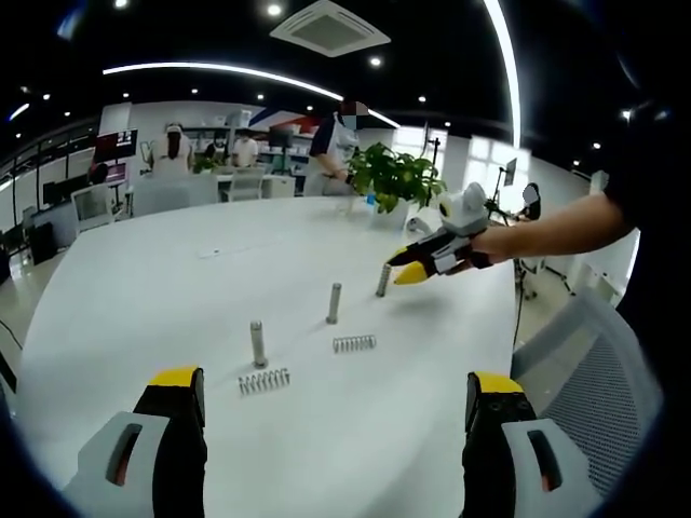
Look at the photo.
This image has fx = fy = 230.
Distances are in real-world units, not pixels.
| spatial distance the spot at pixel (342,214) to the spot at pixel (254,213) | 0.382 m |
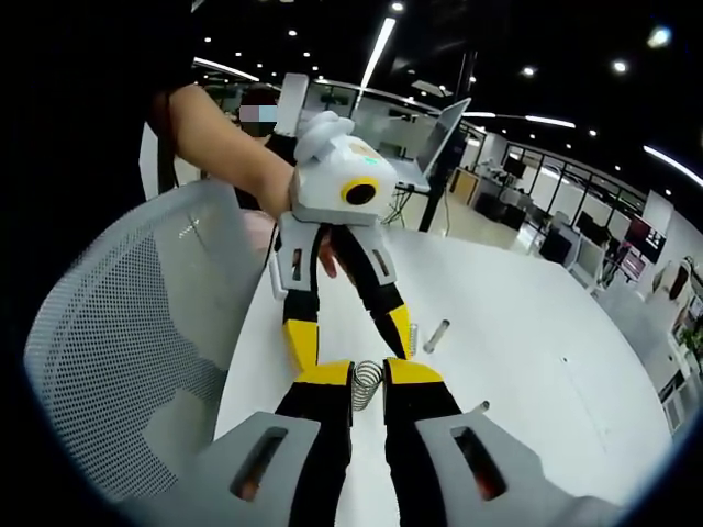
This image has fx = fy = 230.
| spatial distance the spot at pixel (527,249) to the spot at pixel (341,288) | 4.582 m |
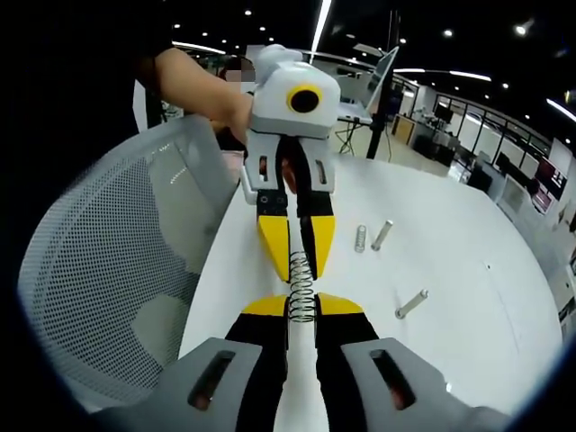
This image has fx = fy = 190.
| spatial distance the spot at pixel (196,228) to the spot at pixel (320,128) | 0.227 m |
